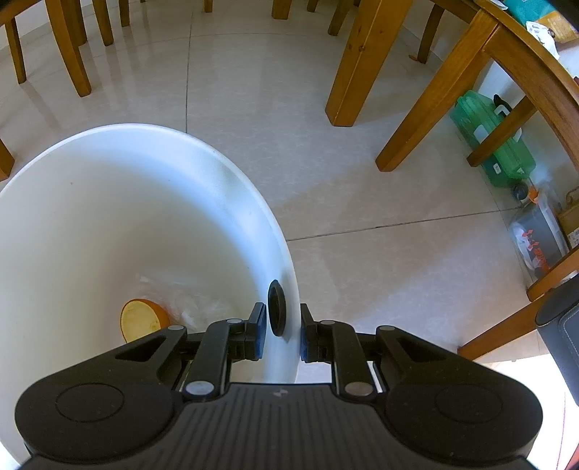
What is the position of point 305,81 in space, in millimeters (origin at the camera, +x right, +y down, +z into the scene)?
(62, -448, 603)

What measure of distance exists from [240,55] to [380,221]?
0.624 m

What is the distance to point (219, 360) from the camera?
0.066 metres

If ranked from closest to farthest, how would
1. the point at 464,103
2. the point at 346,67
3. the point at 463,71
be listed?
the point at 463,71 → the point at 346,67 → the point at 464,103

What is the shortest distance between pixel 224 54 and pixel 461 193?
0.771 meters

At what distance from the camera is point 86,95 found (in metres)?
0.489

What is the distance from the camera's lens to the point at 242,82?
56.4 centimetres

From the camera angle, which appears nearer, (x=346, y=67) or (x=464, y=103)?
(x=346, y=67)

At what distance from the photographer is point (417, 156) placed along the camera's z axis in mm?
563

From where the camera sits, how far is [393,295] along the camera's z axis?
421mm

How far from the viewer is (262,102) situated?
0.545 metres

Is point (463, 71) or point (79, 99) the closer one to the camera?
point (463, 71)

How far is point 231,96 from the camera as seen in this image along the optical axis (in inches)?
21.21

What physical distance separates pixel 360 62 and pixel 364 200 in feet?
0.909

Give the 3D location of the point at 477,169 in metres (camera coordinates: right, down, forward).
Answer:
(0.596, -0.237, 0.608)

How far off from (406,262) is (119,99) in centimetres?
77.0

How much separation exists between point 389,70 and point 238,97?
1.945 feet

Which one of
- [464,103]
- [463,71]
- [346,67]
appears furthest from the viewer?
[464,103]

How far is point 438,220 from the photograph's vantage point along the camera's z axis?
0.501 m

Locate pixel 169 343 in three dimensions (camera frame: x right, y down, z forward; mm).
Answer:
(-35, 30, 72)

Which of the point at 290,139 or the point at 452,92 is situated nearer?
the point at 452,92

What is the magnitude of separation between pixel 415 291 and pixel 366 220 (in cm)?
16.1

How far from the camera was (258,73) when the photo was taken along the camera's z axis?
0.590m
